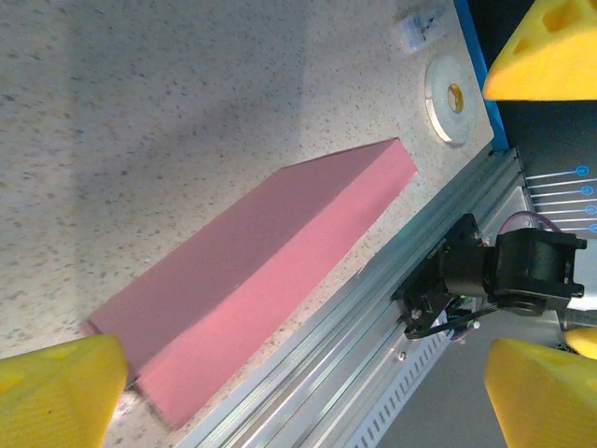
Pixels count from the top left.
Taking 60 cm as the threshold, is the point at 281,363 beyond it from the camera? no
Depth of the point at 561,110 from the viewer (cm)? 57.0
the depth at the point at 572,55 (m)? 0.129
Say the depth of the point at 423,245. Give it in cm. 46.5
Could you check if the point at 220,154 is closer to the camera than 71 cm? yes
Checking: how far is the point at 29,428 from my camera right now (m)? 0.064
